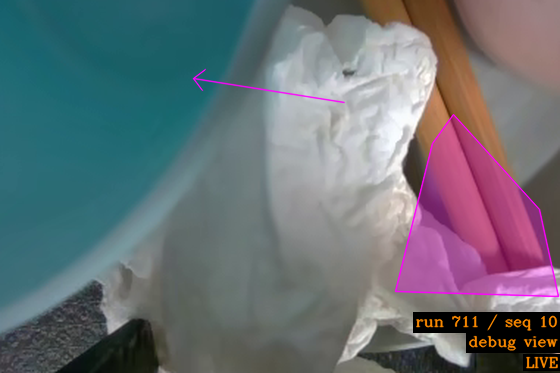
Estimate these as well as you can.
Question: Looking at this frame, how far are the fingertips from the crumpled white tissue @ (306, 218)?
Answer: 2.7 cm.

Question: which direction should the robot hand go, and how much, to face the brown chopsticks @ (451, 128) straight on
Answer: Right by 2.9 cm; up by 3.6 cm.

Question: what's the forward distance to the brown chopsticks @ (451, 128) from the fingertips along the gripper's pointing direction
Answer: 2.4 cm.

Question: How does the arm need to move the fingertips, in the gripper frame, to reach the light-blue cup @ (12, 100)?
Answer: Left by 7.1 cm; up by 3.8 cm; forward by 3.7 cm.

